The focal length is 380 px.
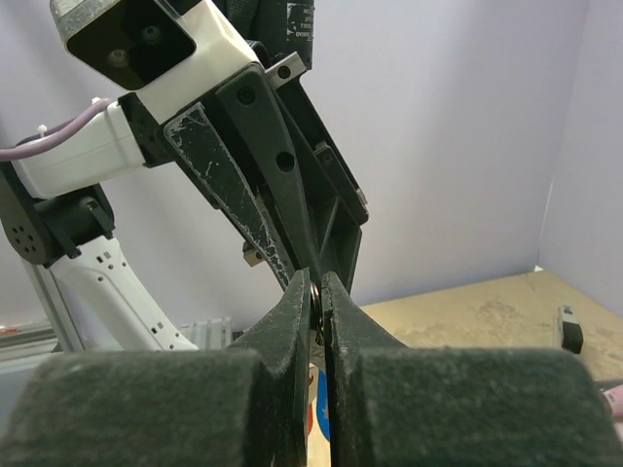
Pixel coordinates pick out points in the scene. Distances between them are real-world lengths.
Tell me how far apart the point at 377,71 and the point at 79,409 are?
721mm

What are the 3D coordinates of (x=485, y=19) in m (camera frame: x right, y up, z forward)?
(0.297, 0.388, 0.669)

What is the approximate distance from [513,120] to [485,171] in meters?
0.113

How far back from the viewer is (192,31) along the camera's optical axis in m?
0.172

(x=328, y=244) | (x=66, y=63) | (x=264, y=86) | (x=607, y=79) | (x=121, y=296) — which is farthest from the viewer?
(x=607, y=79)

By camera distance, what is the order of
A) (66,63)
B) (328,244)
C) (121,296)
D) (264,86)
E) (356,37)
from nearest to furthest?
(264,86) → (328,244) → (121,296) → (66,63) → (356,37)

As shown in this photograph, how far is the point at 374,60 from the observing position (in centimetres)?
66.2

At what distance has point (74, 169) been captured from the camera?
13.71 inches

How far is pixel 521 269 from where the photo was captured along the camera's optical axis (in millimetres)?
941

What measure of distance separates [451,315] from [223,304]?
1.550ft

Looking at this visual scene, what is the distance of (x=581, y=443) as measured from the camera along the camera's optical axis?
30 mm

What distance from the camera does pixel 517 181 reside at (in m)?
0.830

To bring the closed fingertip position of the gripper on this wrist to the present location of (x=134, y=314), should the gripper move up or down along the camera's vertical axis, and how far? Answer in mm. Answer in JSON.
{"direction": "down", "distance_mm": 75}

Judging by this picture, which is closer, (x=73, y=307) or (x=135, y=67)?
(x=135, y=67)

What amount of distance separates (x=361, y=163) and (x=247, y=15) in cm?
53.5

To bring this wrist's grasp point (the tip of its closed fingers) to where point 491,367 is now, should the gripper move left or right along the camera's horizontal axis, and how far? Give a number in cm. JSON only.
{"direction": "right", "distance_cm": 1.6}

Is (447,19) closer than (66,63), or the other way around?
(66,63)

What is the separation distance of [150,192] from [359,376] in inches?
27.92

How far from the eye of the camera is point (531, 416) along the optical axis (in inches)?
1.21

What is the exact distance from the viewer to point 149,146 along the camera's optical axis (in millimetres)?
293

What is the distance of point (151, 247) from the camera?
72.2 centimetres

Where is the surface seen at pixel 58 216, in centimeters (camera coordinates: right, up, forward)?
(-28.0, 2.4, 40.8)

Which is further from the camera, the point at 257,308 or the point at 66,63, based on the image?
the point at 257,308

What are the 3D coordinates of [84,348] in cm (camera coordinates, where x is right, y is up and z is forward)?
(-45.8, -21.6, 74.1)

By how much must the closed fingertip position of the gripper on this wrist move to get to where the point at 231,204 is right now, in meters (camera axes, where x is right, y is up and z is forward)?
(-0.038, 0.031, 0.024)

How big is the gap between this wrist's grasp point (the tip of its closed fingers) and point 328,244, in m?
0.040

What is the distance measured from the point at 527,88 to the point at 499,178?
184 mm
